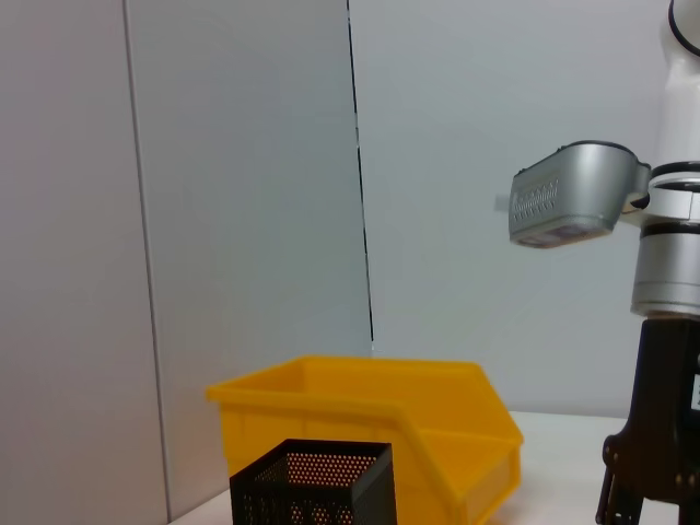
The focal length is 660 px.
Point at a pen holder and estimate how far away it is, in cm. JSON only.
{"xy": [313, 488], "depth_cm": 34.0}
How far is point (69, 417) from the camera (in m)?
0.50
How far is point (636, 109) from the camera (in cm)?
77.0
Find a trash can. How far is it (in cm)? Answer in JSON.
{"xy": [383, 426], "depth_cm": 46.2}
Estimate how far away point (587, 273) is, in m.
0.81
